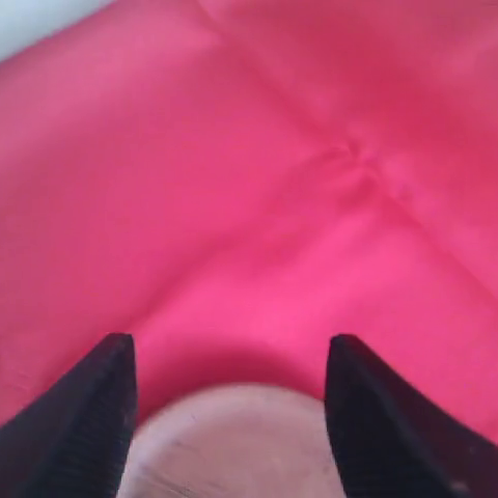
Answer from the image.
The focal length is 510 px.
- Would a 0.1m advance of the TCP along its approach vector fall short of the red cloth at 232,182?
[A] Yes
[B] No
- [A]
